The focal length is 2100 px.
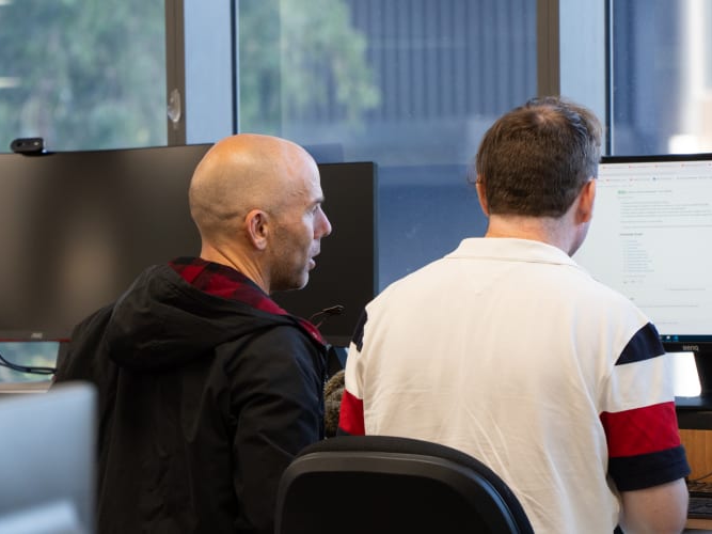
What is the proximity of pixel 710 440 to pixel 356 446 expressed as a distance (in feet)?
6.63

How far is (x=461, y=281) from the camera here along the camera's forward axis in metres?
2.91

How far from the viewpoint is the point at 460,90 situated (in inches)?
241

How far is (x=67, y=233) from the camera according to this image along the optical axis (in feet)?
18.9

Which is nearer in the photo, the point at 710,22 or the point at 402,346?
the point at 402,346

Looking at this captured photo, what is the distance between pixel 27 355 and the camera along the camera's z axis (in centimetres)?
685

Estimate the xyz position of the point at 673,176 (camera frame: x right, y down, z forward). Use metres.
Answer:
(0.66, -0.19, 4.41)

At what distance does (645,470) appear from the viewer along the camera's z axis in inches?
107

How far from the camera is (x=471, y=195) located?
237 inches

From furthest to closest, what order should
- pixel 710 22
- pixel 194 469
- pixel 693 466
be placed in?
pixel 710 22 → pixel 693 466 → pixel 194 469

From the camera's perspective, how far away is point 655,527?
9.02ft

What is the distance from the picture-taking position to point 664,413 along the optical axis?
8.97ft

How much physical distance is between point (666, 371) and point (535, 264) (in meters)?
0.24

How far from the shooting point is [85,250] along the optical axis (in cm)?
569

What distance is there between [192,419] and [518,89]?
2.93 metres

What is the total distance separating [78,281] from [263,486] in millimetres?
2656

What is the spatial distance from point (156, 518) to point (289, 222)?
0.70 m

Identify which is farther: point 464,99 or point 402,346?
point 464,99

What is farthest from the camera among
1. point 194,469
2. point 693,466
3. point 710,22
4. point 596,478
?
point 710,22

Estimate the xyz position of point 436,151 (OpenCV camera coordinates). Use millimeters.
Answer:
(233, -337, 6120)

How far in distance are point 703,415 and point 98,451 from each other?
133cm

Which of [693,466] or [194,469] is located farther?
[693,466]

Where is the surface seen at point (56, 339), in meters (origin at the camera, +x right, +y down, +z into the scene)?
(-0.81, 0.19, 5.66)
